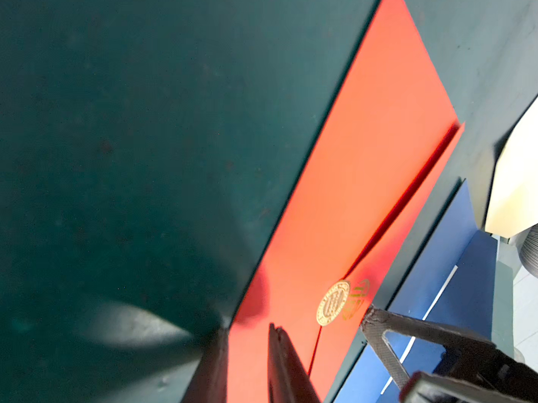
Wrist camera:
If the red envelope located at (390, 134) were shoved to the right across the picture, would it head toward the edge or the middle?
the edge
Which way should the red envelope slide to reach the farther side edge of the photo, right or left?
left
